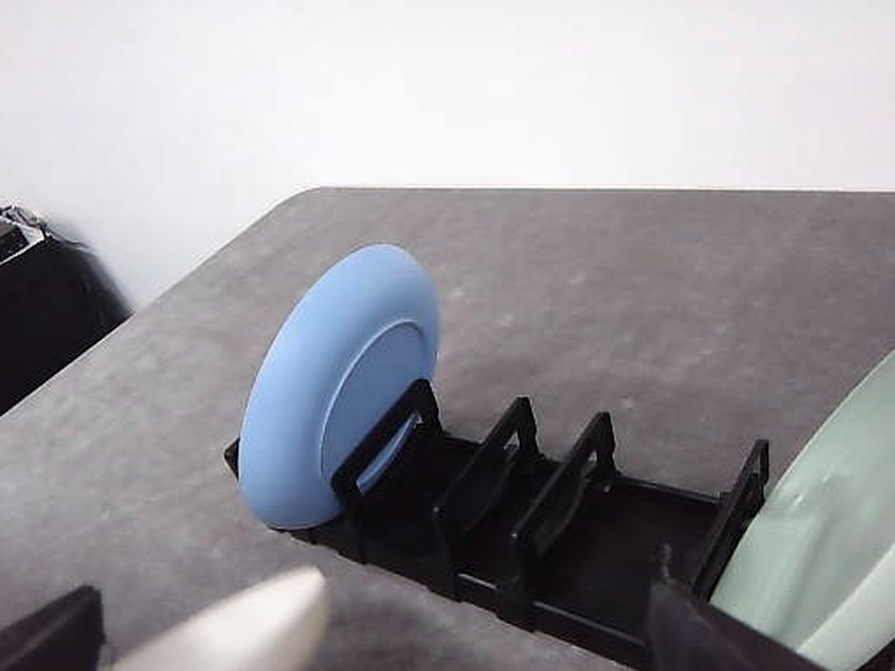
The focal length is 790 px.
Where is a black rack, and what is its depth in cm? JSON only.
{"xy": [539, 540], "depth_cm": 45.6}
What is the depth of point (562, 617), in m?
0.43
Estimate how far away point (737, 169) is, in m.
0.72
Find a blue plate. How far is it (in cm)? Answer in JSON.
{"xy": [358, 338], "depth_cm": 45.7}
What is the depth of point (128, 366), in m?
0.89
